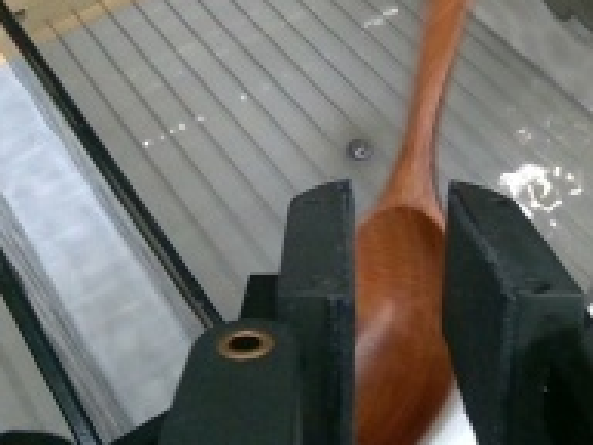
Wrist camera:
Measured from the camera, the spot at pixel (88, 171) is 21.4 cm away.
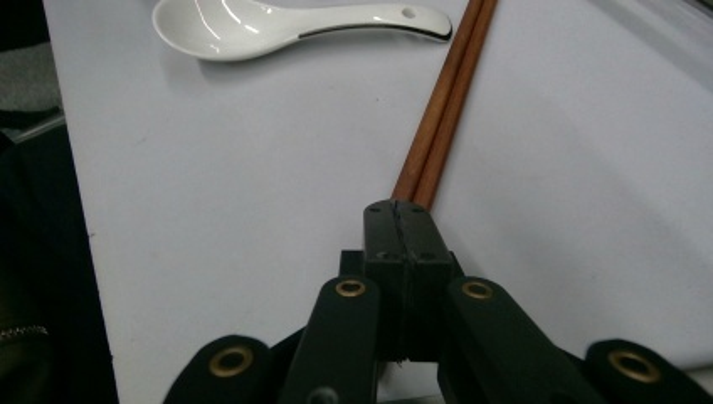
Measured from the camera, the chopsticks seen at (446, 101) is 14.6 cm away.
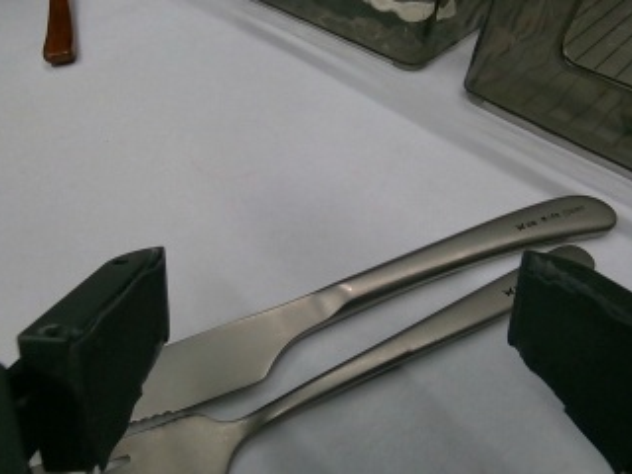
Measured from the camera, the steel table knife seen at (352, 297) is 13.9 cm away.
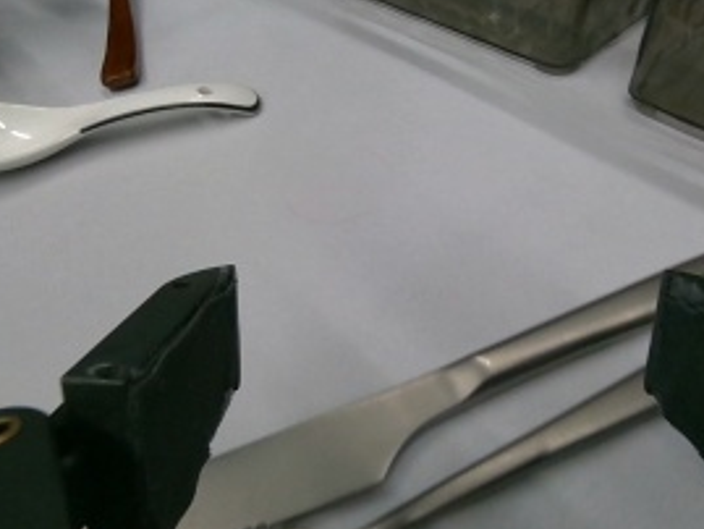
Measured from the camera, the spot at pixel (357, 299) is 16.6 cm away.
